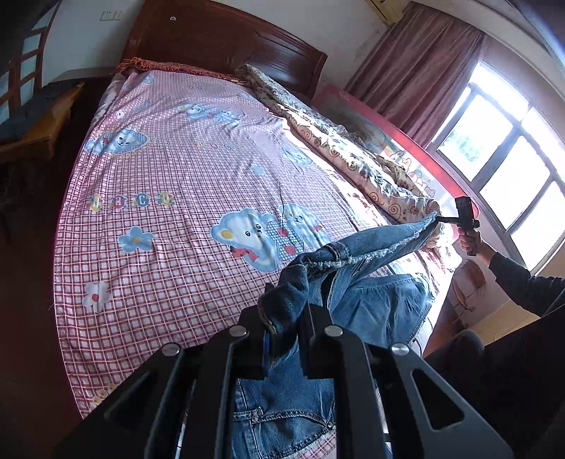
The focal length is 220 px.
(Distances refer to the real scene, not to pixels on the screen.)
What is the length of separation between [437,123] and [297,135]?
165.8 cm

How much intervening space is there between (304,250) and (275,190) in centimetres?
20.0

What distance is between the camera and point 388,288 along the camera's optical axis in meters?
0.517

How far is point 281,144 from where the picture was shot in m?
0.851

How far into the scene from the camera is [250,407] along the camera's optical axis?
19.9cm

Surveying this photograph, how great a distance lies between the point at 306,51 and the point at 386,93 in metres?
1.033

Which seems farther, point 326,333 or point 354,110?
point 354,110

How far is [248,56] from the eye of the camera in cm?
130.4

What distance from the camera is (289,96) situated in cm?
126.9

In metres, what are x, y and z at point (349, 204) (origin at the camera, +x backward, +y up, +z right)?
(-0.760, 0.120, 0.246)

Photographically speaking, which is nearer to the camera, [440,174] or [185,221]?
[185,221]

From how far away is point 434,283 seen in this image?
2.360 feet

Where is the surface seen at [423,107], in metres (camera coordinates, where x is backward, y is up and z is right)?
(-1.563, 1.313, 1.447)

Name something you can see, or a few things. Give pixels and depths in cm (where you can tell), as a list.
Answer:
- pink checked sheet [184,184]: 41.4 cm
- window [509,159]
- dark wooden headboard [226,42]

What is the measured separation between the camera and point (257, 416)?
19.4cm

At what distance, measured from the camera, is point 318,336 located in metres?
0.074

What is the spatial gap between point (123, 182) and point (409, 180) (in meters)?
1.496

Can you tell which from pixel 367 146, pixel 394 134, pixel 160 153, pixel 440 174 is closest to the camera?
pixel 160 153
